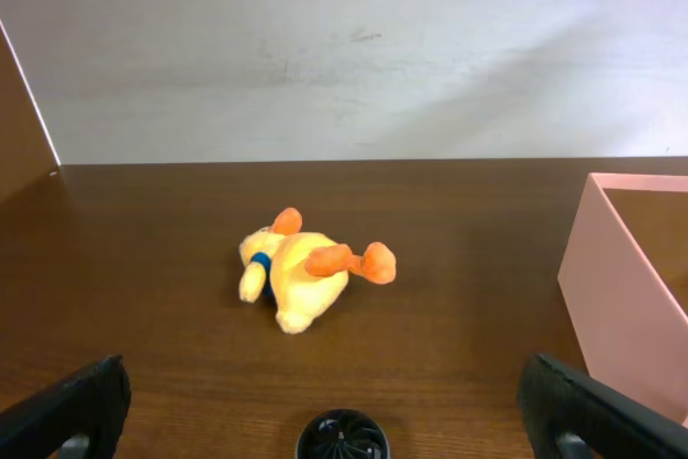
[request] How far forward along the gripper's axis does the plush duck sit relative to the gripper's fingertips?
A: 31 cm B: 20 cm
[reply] B: 20 cm
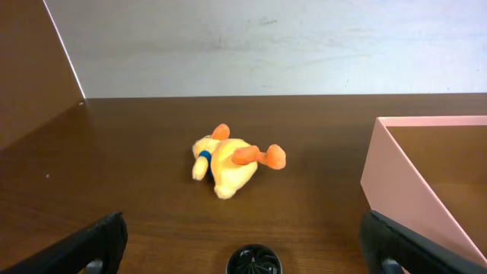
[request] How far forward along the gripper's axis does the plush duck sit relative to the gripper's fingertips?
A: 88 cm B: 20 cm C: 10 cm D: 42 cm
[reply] B: 20 cm
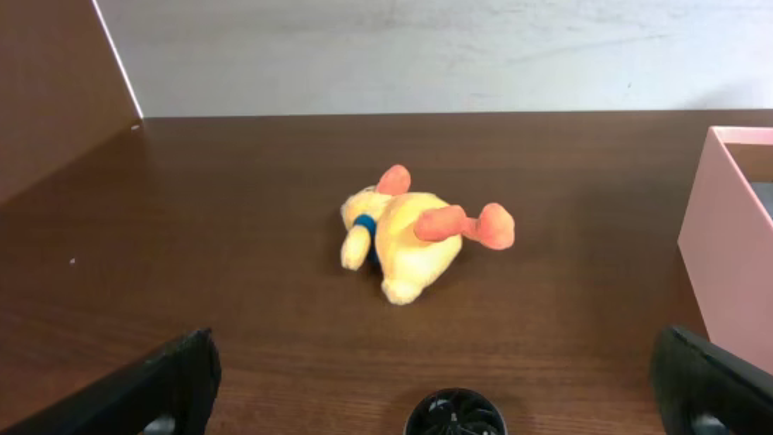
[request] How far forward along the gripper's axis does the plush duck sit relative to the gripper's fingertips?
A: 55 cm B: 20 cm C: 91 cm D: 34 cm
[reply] B: 20 cm
